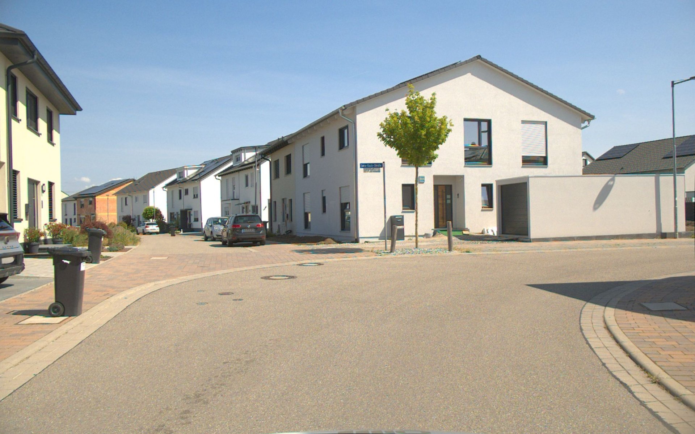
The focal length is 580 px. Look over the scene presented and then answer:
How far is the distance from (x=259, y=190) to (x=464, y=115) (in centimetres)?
2708

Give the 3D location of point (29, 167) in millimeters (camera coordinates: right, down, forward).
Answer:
(-10810, -1470, 19496)

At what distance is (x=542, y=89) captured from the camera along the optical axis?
30.0 metres

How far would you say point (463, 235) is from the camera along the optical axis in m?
27.2

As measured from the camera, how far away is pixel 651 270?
14.3 m

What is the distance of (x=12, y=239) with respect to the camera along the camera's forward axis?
11.1m

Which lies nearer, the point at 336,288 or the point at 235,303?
the point at 235,303

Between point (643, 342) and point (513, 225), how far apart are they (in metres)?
19.4

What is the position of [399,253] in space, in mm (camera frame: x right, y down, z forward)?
(1496, 1237, 19016)

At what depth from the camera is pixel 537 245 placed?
21.7 m

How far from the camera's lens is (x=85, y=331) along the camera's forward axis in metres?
7.46

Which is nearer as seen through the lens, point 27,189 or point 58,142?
point 27,189

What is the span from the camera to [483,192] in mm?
29625

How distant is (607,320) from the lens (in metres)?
8.24

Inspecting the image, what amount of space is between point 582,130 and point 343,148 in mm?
13004

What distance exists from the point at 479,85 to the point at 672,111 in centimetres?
865

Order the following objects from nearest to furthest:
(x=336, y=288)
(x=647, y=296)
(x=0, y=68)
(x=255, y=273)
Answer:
(x=647, y=296), (x=336, y=288), (x=255, y=273), (x=0, y=68)

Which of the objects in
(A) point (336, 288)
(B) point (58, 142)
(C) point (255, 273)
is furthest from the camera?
(B) point (58, 142)

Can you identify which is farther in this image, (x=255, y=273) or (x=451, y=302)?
(x=255, y=273)

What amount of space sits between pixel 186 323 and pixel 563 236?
19618 millimetres

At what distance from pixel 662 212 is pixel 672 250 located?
7.10 m

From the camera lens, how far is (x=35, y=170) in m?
20.5

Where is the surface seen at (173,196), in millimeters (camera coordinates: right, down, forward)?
(-24493, -2243, 79518)
